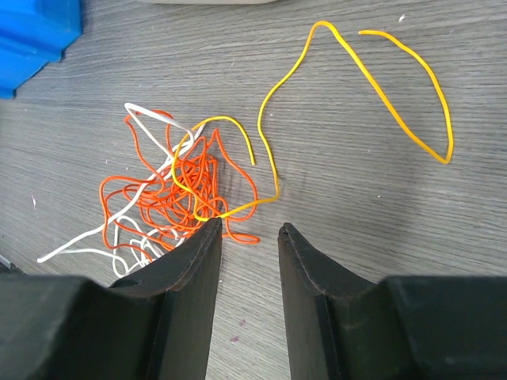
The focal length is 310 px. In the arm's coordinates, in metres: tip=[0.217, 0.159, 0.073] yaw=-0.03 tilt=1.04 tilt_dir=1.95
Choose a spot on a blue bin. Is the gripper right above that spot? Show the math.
Blue bin: at (37, 28)
Spot straight below the gripper: (301, 221)
Gap right in the image ≈ -0.266 m
Gap up in the image ≈ 0.185 m
Image right, in the arm's axes = (cos(yaw), sin(yaw)) = (cos(-0.03), sin(-0.03)) = (1.000, -0.030)
Image up, in the arm's axes = (-sin(yaw), cos(yaw)) = (0.030, 1.000)
Move = gap right · image right + gap up · image up = -0.266 · (1.000, -0.030) + 0.185 · (0.030, 1.000) = (-0.260, 0.193) m
New position = tip + move = (0.217, 0.159) + (-0.260, 0.193) = (-0.043, 0.352) m
Length of the move = √((-0.260)² + 0.193²) = 0.324 m
Lined up (within 0.02 m)? 0.324 ≥ 0.02, so no
